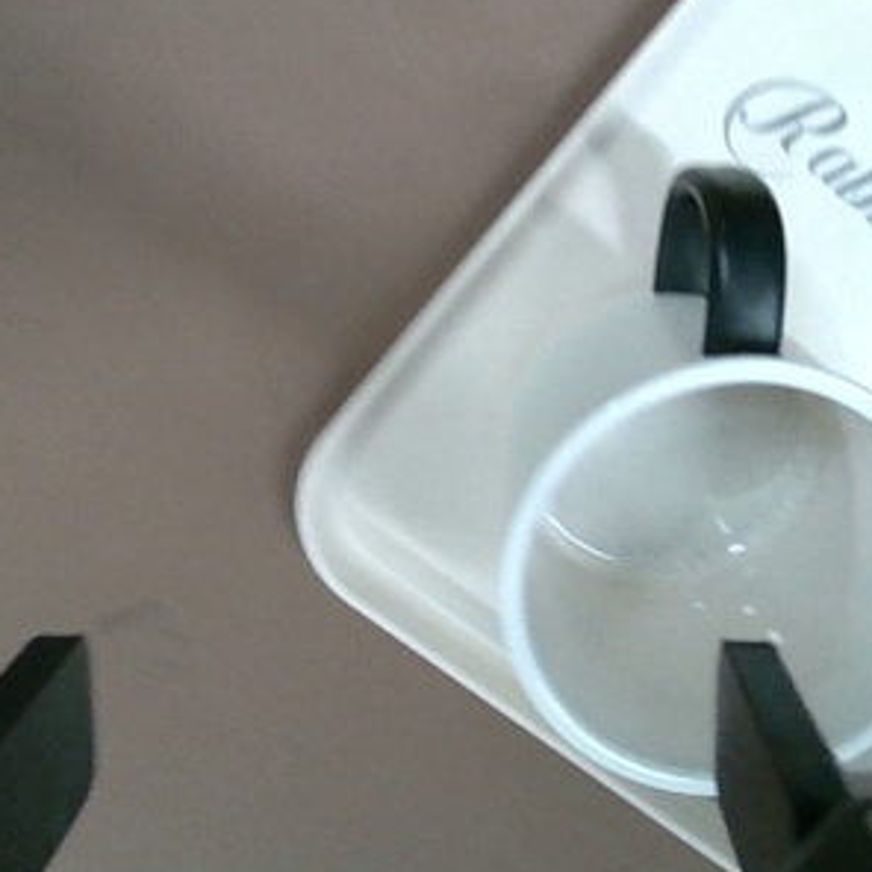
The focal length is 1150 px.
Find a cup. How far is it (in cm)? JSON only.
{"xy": [737, 493], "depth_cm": 30.9}
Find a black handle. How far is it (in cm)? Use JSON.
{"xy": [723, 234], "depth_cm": 22.8}
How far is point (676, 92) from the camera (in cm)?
29.0
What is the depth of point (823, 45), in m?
0.288
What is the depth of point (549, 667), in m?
0.239
